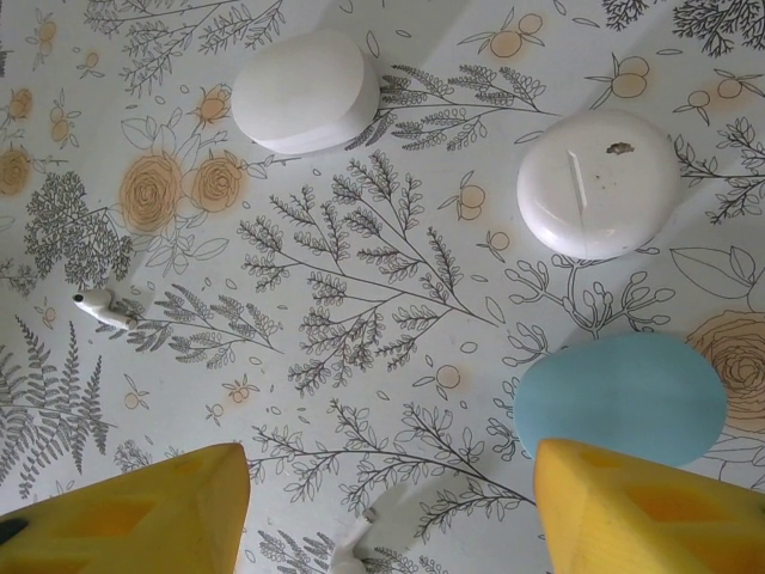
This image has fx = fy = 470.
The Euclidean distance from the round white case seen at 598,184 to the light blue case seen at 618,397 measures 6.5 cm.
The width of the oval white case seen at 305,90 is 6.0 cm.
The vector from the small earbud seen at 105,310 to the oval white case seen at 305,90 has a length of 15.1 cm.
